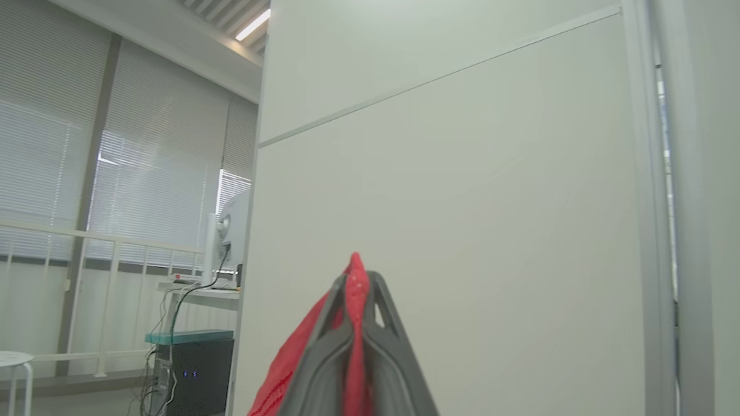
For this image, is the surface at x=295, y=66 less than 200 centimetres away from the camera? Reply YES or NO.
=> YES
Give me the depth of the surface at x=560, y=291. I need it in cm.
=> 53.5
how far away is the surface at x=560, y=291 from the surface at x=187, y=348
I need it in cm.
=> 182.8
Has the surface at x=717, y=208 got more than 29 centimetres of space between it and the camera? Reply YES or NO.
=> YES
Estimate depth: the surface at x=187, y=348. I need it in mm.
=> 1710
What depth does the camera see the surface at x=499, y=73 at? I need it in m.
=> 0.698
